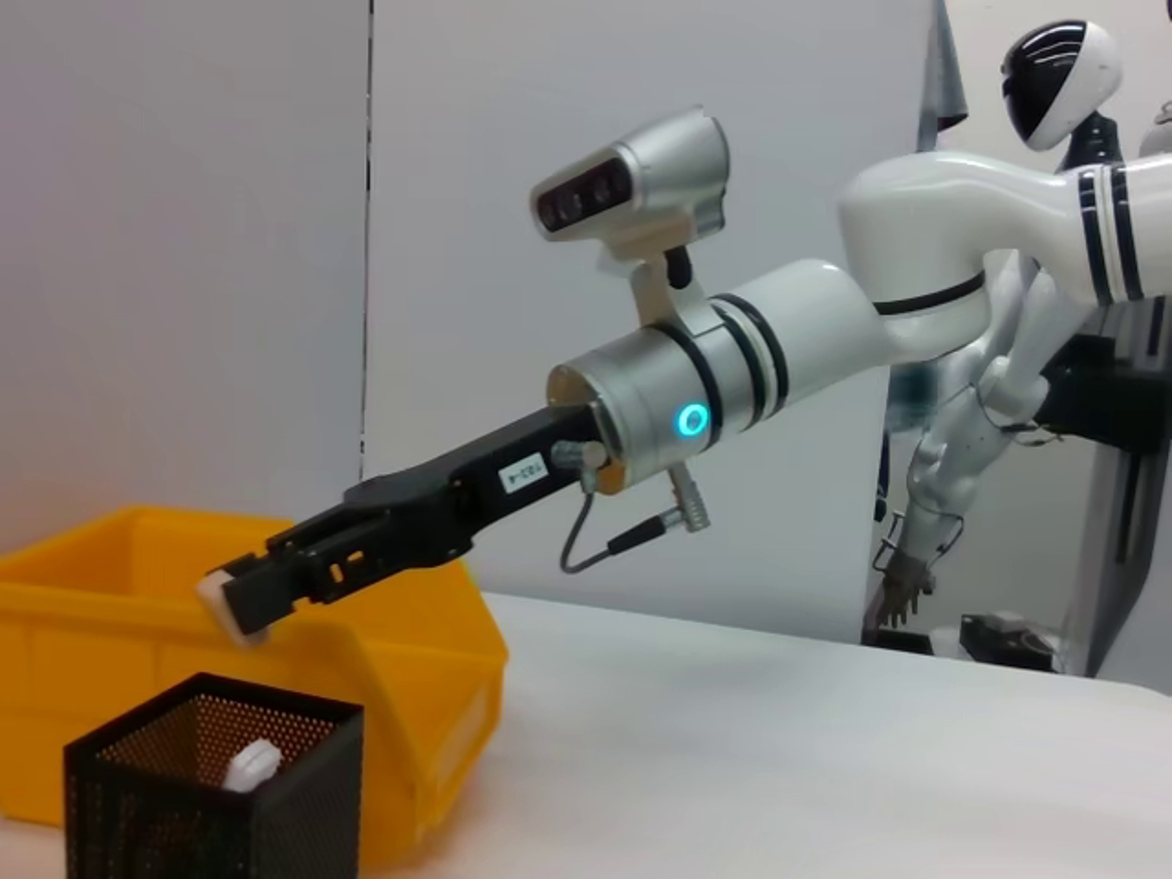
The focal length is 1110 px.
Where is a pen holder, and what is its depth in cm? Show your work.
Position in the image: (149, 806)
Opposite edges: (66, 776), (361, 776)
Span in pixels = 361 - 66 = 295 px
Real span: about 9.6 cm
Depth = focal length * real span / span in pixels = 1110 * 9.6 / 295 = 36.1 cm
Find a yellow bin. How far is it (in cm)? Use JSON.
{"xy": [103, 621], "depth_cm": 47.5}
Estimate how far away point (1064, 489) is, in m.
2.48
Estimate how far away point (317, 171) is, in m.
0.78
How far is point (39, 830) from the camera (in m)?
0.51
